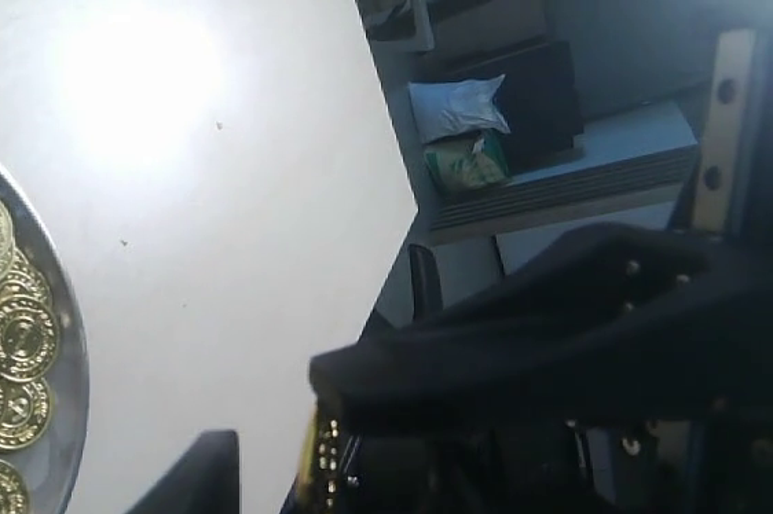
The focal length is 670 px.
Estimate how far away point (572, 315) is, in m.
0.134
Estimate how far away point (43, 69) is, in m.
0.312
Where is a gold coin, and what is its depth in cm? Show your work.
Position in the image: (19, 336)
Endpoints: (5, 377), (36, 300)
Size in the image = √((36 - 5)² + (377 - 300)²) = 83 px
Real size ≈ 3.3 cm
Distance from the camera = focal length × real size / size in the image = 670 × 3.3 / 83 = 26.6 cm
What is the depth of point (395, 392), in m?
0.112
